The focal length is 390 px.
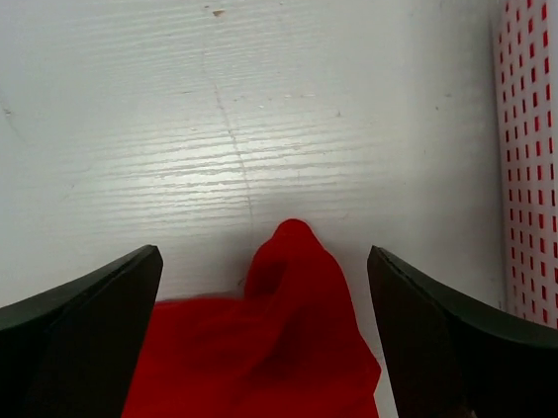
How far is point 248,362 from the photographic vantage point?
0.207 m

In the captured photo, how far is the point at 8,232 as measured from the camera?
22.2cm

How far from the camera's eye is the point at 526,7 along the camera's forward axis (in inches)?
5.84

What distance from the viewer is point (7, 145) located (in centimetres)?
22.0

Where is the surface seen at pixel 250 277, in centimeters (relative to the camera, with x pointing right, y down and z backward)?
(-1.6, 3.8, -21.6)

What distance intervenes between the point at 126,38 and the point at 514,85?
0.664ft

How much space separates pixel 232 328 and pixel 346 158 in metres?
0.114

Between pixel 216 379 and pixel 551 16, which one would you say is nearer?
pixel 551 16

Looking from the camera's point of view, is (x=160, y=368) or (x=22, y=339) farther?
(x=160, y=368)

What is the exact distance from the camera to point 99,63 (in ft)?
0.720

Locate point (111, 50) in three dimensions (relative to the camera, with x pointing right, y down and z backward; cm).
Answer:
(-9.5, -9.0, -21.9)

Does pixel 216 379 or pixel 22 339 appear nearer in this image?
pixel 22 339

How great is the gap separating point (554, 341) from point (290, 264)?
0.493ft

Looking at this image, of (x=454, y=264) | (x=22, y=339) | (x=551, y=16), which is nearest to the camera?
(x=22, y=339)

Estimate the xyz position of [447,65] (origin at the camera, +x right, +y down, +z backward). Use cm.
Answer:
(9.8, -8.3, -22.3)

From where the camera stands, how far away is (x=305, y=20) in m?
0.221

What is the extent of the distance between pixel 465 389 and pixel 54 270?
0.735 ft

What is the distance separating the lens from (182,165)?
0.730ft

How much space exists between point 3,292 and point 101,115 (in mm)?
119

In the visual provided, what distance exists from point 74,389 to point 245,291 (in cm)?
13.5

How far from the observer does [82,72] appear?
0.220 meters

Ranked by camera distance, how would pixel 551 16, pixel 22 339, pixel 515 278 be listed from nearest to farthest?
pixel 22 339
pixel 551 16
pixel 515 278

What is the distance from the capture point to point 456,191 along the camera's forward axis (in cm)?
22.6
